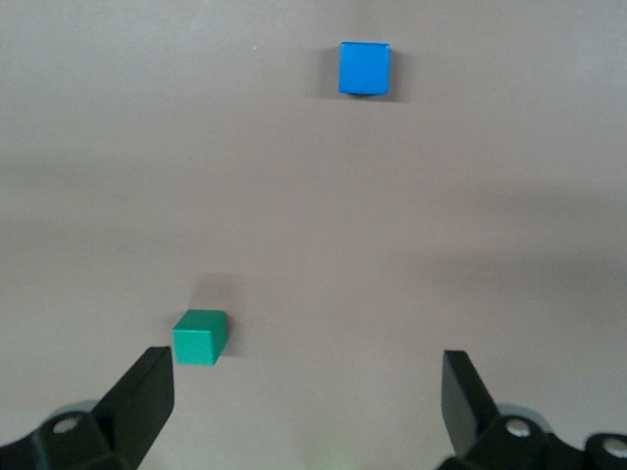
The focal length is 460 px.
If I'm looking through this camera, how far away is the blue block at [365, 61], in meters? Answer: 0.455
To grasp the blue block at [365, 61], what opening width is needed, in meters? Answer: 0.048
